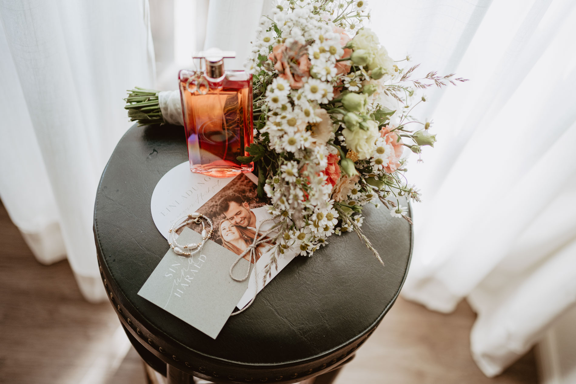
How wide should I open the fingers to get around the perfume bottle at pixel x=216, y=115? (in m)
~0.062 m
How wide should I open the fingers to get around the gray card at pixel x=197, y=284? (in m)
~0.080 m
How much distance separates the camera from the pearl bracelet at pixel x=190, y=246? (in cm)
~41.3 cm
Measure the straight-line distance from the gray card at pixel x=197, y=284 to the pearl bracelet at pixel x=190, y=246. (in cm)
~3.7 cm
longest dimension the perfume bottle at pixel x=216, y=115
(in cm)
~11.9 cm
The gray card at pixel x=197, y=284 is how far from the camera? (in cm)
~39.5 cm
